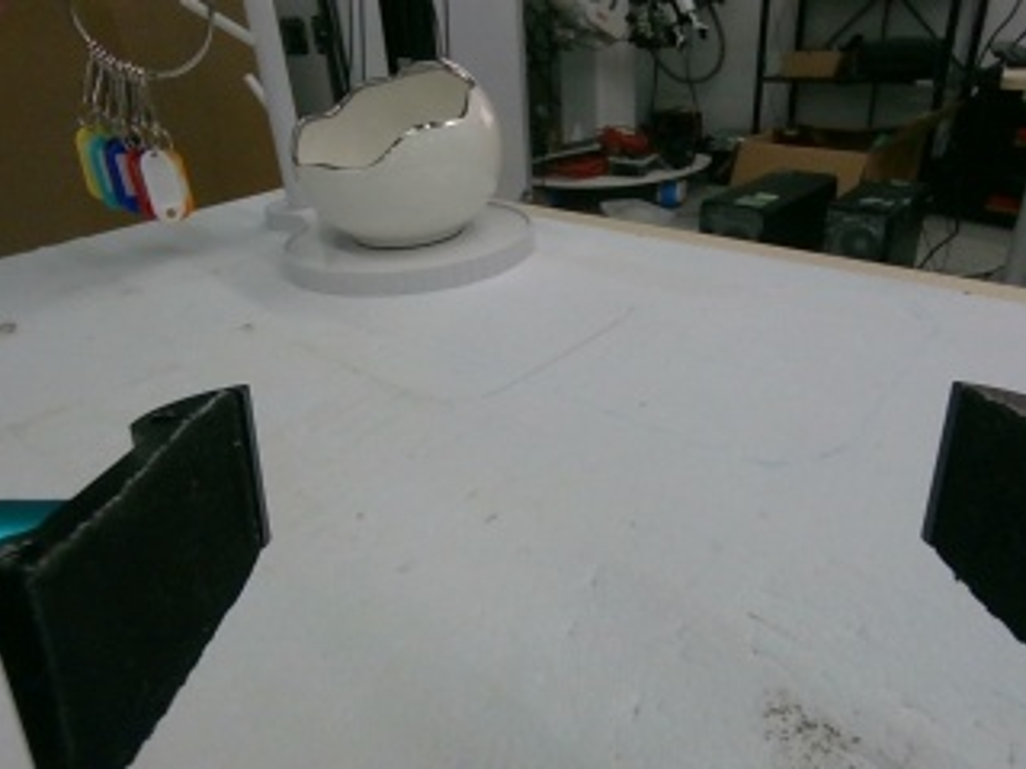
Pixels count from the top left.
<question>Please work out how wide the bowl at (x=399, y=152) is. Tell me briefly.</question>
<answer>The bowl at (x=399, y=152) has a width of 125 mm.</answer>
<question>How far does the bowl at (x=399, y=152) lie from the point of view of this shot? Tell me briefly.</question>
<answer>Relative to the camera, the bowl at (x=399, y=152) sits at a depth of 391 mm.</answer>
